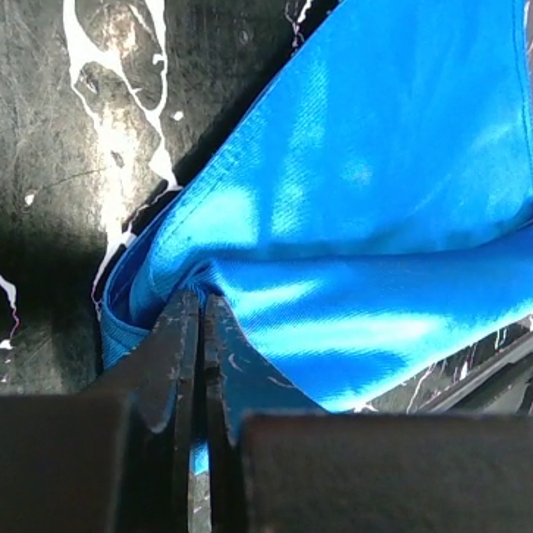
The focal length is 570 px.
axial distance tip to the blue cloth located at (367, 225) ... 47 mm
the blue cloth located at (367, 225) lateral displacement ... 55 mm to the right
